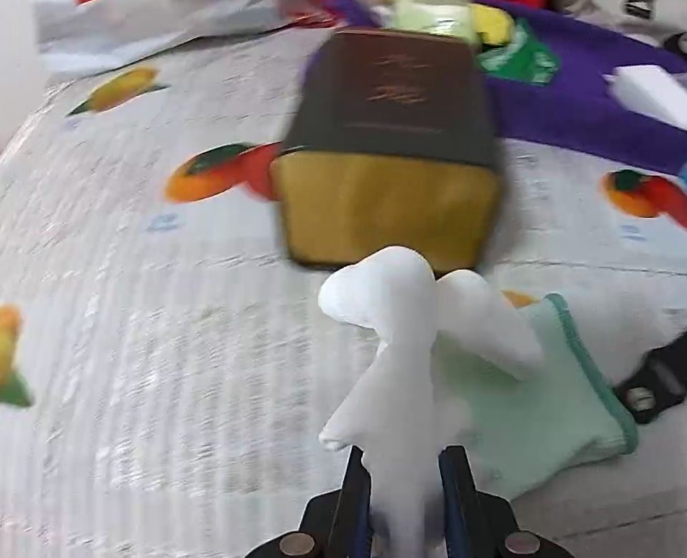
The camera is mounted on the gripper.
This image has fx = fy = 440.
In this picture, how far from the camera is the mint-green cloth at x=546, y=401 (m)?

0.139 m

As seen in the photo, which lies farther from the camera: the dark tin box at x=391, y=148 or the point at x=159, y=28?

the point at x=159, y=28

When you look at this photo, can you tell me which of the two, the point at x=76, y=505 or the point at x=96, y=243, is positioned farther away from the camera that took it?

the point at x=96, y=243

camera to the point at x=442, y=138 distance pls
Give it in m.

0.142 m

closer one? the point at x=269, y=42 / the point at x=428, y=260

the point at x=428, y=260

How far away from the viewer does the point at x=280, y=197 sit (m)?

0.157 m

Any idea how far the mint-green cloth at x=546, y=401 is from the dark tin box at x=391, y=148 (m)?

0.102 m

